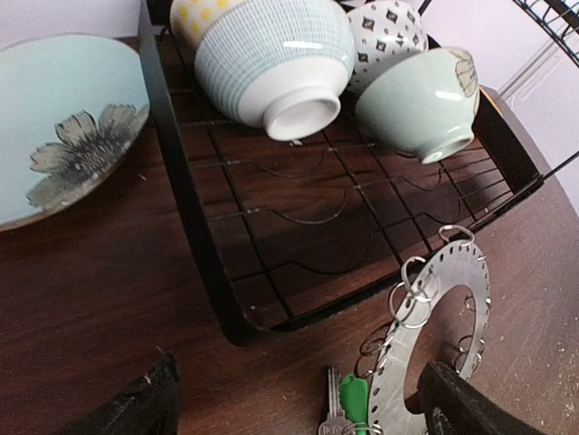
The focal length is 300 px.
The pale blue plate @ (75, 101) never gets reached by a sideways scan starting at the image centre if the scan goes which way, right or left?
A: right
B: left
A
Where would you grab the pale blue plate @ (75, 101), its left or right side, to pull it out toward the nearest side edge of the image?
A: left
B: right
A
